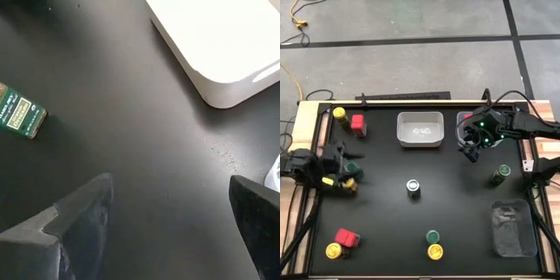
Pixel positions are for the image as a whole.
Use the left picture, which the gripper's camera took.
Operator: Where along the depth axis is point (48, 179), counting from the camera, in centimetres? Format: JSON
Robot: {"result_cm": 31}
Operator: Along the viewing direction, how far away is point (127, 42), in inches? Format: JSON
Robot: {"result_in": 13}
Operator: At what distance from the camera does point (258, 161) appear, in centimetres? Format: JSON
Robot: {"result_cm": 25}
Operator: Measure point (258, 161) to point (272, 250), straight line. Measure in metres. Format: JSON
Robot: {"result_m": 0.19}
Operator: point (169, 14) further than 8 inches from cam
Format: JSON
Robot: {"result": true}
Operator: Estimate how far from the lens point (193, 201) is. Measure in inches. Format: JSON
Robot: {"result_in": 10}
